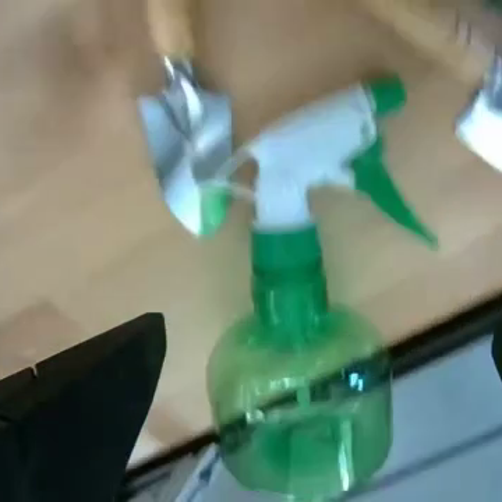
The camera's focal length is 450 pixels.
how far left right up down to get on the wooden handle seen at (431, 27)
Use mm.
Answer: right: 45 and up: 79
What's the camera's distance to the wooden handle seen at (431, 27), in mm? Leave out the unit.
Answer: 171
